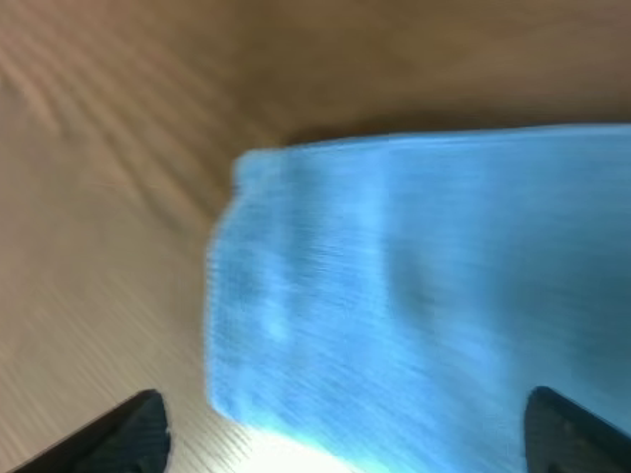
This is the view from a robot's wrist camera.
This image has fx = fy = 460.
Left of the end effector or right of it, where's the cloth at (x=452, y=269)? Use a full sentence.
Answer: The side of the gripper that the cloth at (x=452, y=269) is on is the right.
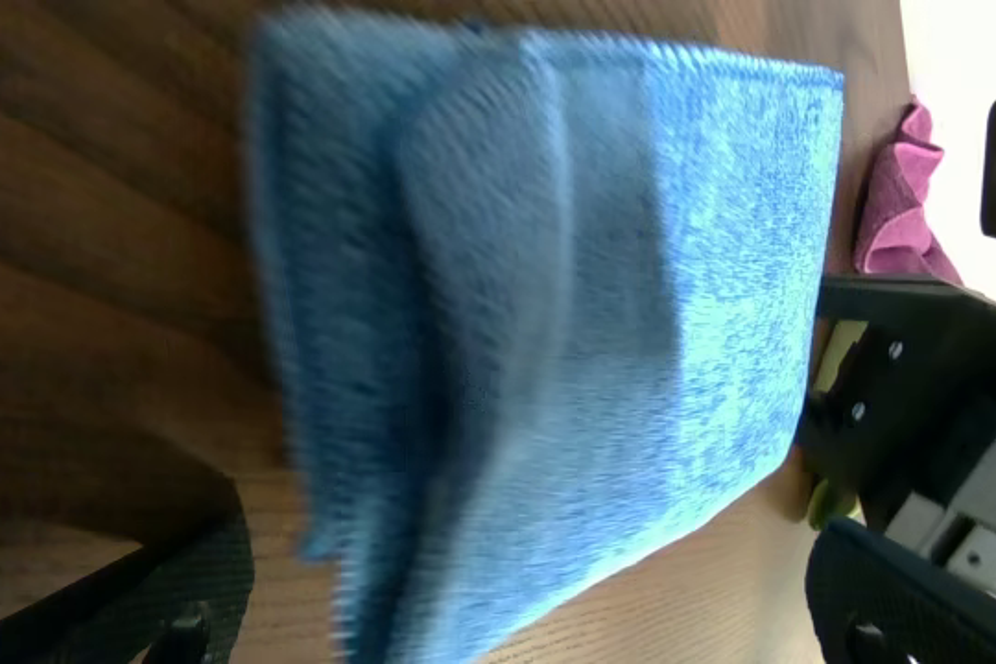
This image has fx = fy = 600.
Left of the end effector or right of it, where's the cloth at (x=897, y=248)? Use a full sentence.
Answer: The side of the gripper that the cloth at (x=897, y=248) is on is the right.
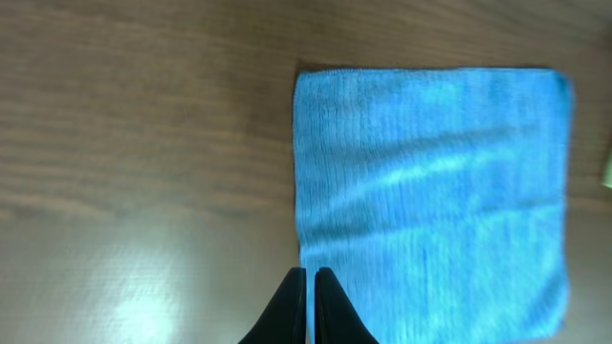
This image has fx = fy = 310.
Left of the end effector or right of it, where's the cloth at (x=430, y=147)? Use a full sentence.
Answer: The side of the gripper that the cloth at (x=430, y=147) is on is the right.
